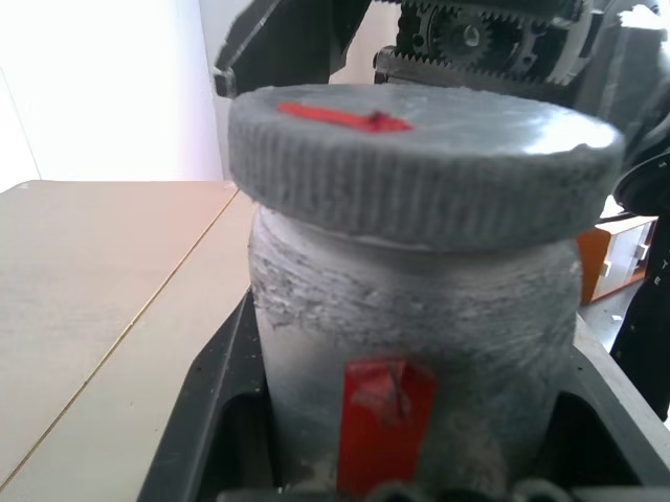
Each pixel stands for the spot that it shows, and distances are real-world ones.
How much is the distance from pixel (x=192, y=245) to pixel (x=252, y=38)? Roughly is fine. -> Roughly 44 cm in a straight line.
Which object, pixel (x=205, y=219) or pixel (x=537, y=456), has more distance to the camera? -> That's pixel (x=205, y=219).
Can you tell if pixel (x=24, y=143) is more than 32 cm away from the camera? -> Yes
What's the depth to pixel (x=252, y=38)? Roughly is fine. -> It's 8 cm away.
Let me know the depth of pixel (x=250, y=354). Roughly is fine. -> It's roughly 7 cm from the lens.
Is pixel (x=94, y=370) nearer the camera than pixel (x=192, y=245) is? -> Yes
